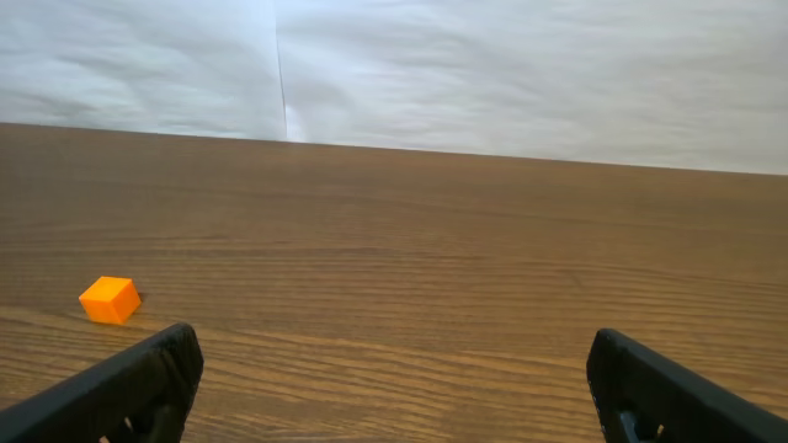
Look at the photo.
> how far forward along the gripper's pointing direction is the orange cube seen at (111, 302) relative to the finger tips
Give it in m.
0.167 m
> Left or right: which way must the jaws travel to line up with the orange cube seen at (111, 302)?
Left
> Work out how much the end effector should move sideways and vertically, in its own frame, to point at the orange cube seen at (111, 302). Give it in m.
Left by 0.220 m, down by 0.124 m
